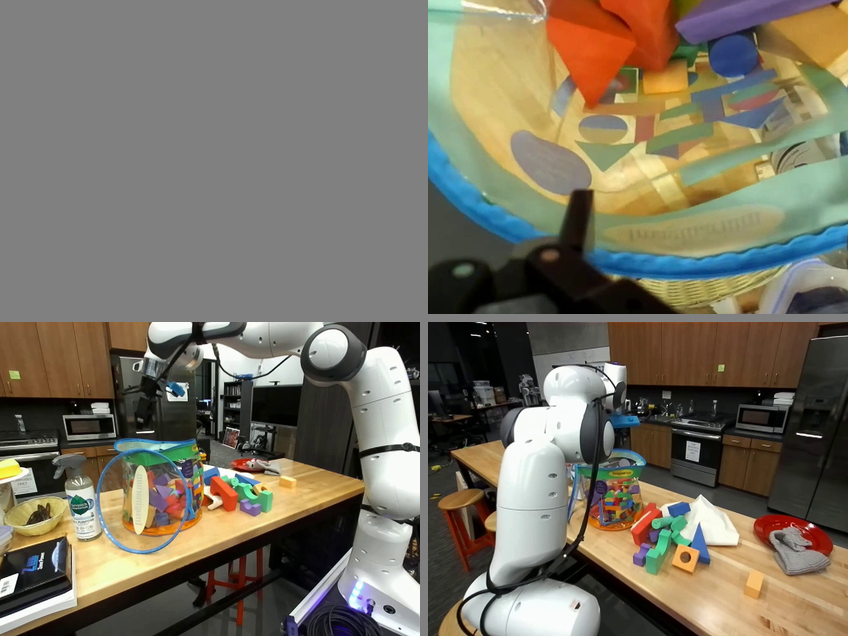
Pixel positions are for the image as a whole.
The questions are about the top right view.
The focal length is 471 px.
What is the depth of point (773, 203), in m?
0.262
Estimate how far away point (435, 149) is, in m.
0.218
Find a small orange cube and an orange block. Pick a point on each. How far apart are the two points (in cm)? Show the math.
Small orange cube: at (665, 79), depth ≈ 38.6 cm
Orange block: at (817, 34), depth ≈ 32.3 cm
Gap across the image ≈ 10.3 cm
Depth gap = 38.6 - 32.3 = 6.3 cm
Total distance = √(gap across the image² + depth gap²) = √(10.3² + 6.3²) = 12.1 cm
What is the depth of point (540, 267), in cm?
10.7
